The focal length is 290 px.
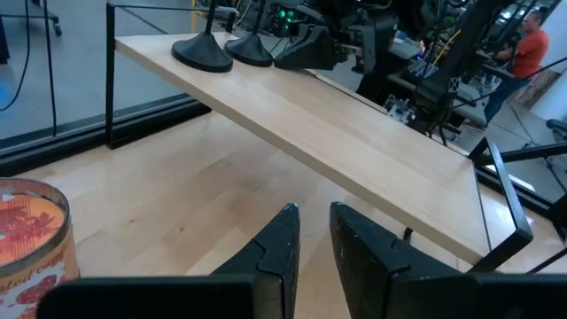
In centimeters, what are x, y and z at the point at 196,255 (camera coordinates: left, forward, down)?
(9.3, 29.7, 9.7)

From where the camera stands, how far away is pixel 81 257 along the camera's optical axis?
25.9 cm

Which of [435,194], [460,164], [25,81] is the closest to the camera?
[435,194]

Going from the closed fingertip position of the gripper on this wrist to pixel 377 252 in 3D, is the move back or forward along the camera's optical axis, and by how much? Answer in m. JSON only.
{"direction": "back", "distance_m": 0.043}

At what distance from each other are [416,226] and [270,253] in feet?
0.629

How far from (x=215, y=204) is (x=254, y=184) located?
7.2 cm

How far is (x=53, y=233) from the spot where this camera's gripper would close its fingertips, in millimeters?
195

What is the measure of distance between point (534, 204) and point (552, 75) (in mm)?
4478

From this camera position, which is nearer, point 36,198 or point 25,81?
point 36,198

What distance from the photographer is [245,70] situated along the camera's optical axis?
0.350 metres

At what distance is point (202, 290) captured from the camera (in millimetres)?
35

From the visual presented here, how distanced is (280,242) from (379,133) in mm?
288

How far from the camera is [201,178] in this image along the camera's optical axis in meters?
0.390

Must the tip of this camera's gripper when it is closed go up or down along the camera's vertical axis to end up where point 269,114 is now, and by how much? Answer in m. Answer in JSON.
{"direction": "up", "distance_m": 0.065}

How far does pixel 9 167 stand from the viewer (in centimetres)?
29.1

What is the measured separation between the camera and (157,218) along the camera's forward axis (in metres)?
0.318

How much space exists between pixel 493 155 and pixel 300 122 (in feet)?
0.695

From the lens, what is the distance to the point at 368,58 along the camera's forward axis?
0.360 metres

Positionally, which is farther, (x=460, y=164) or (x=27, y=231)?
(x=460, y=164)

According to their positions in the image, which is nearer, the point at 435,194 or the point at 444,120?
the point at 435,194

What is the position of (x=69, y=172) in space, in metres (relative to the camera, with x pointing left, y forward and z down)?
(0.249, 0.327, 0.012)

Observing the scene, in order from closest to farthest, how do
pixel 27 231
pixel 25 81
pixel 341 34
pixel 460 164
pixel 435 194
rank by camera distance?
pixel 27 231 → pixel 435 194 → pixel 460 164 → pixel 341 34 → pixel 25 81

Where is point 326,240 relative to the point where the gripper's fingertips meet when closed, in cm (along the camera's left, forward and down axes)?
(-4.3, 26.6, 8.3)

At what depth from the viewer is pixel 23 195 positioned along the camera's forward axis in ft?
0.687

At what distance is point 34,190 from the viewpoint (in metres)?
0.211

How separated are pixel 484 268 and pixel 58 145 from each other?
1.435 feet

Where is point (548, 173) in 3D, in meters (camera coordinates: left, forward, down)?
(-3.174, 3.424, 0.133)
